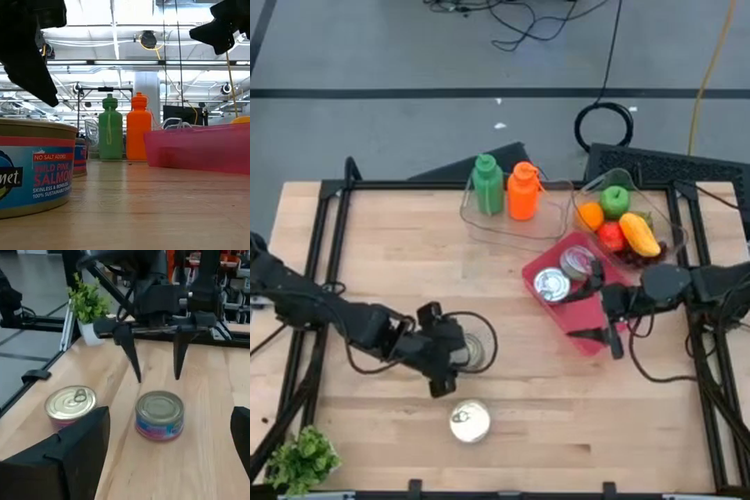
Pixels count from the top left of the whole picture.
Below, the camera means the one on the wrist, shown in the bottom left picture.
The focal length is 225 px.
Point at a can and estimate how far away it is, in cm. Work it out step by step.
Location: (160, 415)
Opposite edges: (159, 390), (159, 440)
Size in pixels = 440 - 390 = 50 px
Actual size: about 8.4 cm
Distance from the camera = focal length * actual size / size in pixels = 225 * 8.4 / 50 = 37.8 cm
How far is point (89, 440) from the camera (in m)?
0.08
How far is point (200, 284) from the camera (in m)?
0.55
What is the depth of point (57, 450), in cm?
6.3
